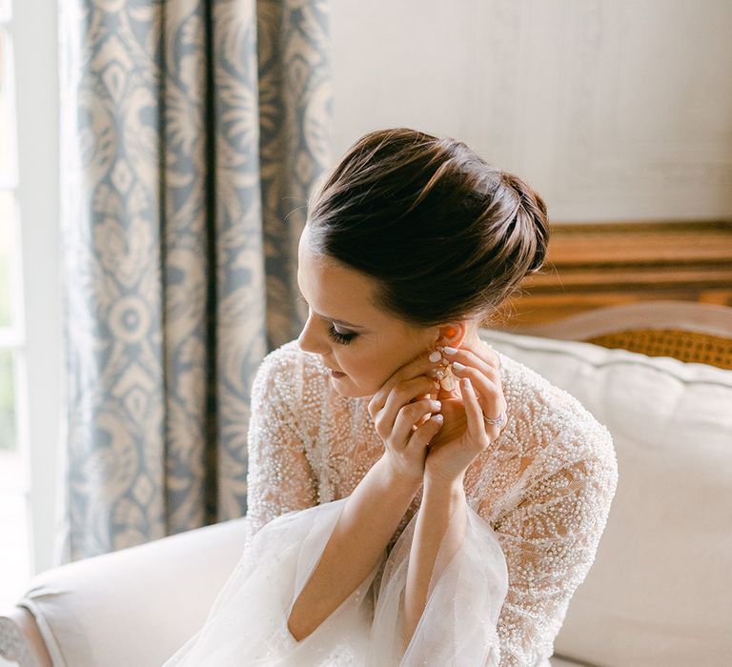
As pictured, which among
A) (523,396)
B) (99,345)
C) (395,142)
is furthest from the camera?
(99,345)

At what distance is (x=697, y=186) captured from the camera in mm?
2270

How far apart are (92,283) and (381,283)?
0.88 metres

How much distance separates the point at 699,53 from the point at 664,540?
1397 millimetres

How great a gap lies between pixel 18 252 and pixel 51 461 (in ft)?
1.74

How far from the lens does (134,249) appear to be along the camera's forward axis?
1.65 meters

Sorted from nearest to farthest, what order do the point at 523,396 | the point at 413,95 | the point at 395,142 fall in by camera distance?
the point at 395,142
the point at 523,396
the point at 413,95

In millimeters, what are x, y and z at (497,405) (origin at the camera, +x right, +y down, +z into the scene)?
(161, 88, 1033)

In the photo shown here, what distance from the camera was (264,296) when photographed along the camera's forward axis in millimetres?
1815

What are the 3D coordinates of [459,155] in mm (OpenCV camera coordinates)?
(110, -208, 984)

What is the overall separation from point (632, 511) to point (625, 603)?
0.50ft

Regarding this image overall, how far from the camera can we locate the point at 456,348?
1.06 metres

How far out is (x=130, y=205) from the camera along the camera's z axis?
163 cm

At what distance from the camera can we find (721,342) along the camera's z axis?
167 centimetres

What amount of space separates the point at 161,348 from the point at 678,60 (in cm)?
151

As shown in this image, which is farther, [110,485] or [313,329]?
[110,485]

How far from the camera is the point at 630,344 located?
1.75 m

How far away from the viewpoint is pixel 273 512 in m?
1.29

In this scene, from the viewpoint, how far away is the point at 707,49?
2.21 metres

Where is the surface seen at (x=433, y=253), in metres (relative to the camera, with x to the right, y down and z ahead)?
(0.08, -0.09, 0.95)

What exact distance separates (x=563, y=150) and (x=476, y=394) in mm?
1303

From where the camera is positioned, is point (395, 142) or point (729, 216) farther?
point (729, 216)
